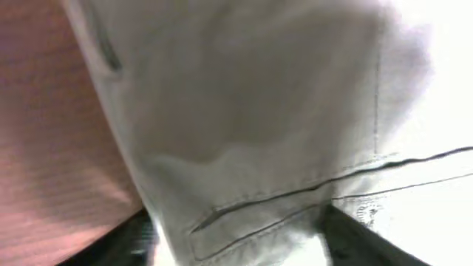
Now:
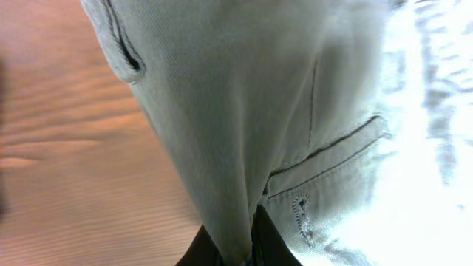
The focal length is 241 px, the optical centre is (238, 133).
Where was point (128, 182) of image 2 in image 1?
out of view
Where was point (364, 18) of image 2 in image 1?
out of view
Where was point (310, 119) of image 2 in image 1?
[204, 93]
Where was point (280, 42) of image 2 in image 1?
out of view
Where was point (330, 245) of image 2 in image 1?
out of view
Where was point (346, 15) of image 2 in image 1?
out of view
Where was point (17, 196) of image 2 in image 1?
out of view
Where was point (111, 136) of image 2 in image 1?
out of view
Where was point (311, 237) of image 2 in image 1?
out of view
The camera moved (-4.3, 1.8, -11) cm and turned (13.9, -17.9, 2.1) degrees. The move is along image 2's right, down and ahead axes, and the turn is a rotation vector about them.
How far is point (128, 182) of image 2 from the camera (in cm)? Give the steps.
Match in image 1: out of view, so can't triangulate
Depth ≈ 22.3 cm
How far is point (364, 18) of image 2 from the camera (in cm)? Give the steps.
Match in image 1: out of view, so can't triangulate
Depth ≈ 18.7 cm
